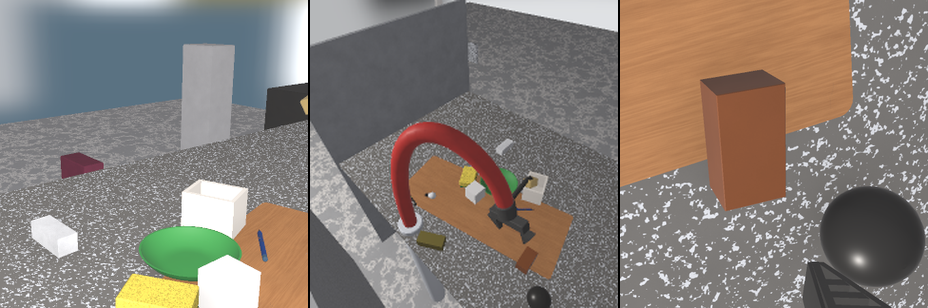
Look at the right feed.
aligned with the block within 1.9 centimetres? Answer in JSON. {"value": false}
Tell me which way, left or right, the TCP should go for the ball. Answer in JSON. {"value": "right"}
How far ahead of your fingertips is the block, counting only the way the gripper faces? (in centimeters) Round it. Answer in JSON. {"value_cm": 9}
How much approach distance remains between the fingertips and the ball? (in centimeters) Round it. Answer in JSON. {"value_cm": 10}
